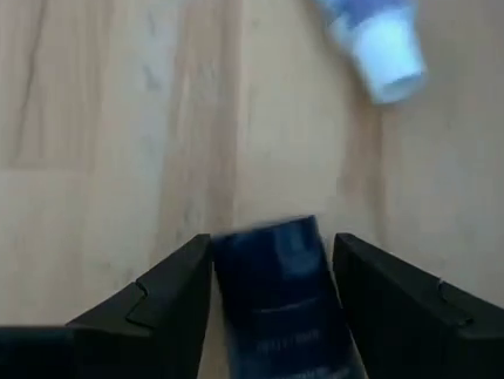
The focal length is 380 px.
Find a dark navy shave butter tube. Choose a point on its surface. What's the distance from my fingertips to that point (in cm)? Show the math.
Where the fingertips would meet: pixel (271, 248), depth ~ 10.9 cm
Dark navy shave butter tube: pixel (292, 352), depth ~ 8.6 cm
Forward = object depth - fingertip depth = 8.6 - 10.9 = -2.3 cm
Right of the fingertips ~ 0.3 cm
Down from the fingertips ~ 2.0 cm
Total distance = sqrt(forward**2 + right**2 + down**2) = sqrt((-2.3)**2 + 0.3**2 + 2.0**2) = 3.1 cm
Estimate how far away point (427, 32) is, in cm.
12.7
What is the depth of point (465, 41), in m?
0.126
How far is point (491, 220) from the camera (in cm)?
11.4
